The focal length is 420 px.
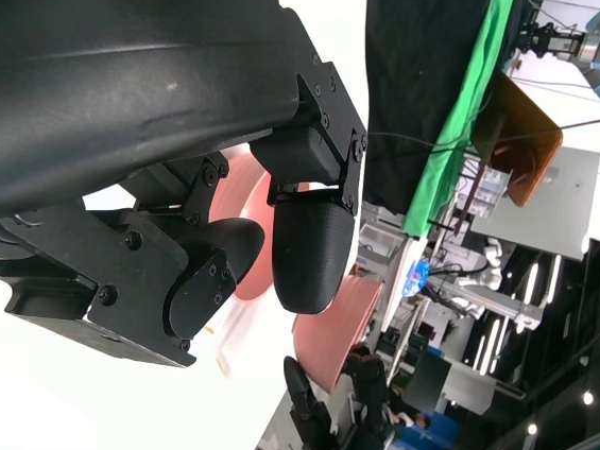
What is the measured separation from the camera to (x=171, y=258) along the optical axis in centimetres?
8.9

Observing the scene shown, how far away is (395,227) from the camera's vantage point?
123.8 centimetres

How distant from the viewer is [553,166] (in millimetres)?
1534

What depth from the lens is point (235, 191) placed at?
0.295m

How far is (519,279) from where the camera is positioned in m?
4.874

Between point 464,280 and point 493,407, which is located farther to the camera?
point 493,407

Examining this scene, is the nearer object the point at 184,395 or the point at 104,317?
the point at 104,317

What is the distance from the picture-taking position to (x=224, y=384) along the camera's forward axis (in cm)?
50.4

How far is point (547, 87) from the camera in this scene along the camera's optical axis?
157.0 centimetres

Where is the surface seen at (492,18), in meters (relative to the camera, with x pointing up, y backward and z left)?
(0.369, -0.739, -0.342)

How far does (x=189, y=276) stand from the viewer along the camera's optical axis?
9.2 cm

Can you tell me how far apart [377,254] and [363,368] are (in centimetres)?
122.8

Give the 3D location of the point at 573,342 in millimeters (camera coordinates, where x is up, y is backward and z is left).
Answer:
(-1141, -4004, -2656)

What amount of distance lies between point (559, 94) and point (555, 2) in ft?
1.375

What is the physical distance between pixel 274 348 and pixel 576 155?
4.880 feet

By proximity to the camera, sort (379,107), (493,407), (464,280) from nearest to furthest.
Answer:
(379,107) → (464,280) → (493,407)

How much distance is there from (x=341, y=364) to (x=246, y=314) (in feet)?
0.544

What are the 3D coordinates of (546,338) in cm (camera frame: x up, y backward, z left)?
(-125.8, -459.3, -273.4)

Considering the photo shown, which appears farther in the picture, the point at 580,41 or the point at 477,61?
the point at 580,41

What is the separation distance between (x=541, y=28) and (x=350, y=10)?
3.215ft

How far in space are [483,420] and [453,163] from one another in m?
4.773

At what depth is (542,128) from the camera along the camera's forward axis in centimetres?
105.1

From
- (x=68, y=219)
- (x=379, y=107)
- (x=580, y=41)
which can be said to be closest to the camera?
(x=68, y=219)
